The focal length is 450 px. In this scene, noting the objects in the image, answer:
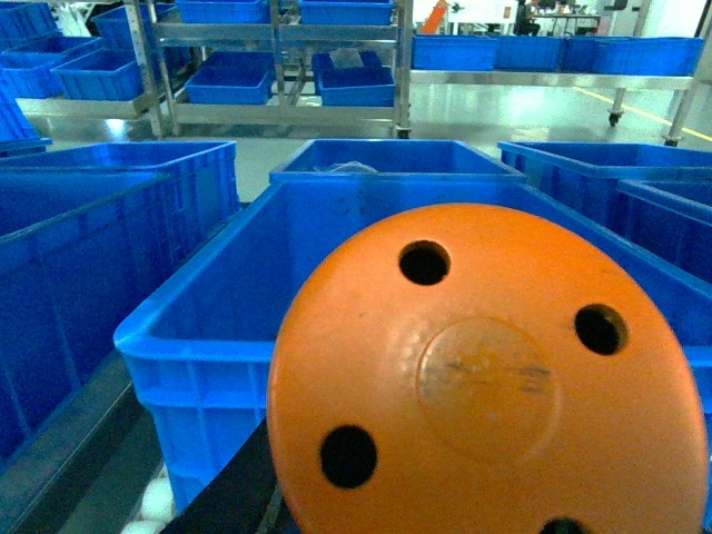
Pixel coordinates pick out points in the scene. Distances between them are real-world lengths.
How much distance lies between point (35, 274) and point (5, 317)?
0.04 meters

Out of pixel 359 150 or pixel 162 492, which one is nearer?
pixel 162 492

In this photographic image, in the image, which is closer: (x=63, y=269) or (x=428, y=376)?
(x=428, y=376)

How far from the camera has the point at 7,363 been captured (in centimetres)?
33.0

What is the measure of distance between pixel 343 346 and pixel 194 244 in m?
0.77

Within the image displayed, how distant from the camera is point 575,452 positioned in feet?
0.21

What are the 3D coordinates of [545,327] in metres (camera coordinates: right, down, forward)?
(0.029, 0.008, 0.072)

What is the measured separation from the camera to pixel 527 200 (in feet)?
1.77

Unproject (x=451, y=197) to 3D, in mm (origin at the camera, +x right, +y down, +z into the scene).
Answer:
(114, -105, 590)

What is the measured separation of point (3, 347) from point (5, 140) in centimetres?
82.7

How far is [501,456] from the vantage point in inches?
2.54

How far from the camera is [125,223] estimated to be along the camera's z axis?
0.50m

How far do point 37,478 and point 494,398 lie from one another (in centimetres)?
36.9

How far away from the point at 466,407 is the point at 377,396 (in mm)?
14

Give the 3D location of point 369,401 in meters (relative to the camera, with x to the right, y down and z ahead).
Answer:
(0.001, 0.019, 0.069)

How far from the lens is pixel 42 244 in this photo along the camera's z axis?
1.199ft

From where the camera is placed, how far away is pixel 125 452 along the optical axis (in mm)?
365

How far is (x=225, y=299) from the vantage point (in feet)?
1.06

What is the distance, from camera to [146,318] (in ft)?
0.71

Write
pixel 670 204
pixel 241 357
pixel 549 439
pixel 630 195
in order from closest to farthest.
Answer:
pixel 549 439
pixel 241 357
pixel 670 204
pixel 630 195

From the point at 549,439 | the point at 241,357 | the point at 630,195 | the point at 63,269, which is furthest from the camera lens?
the point at 630,195

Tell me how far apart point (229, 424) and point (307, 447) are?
15.9cm
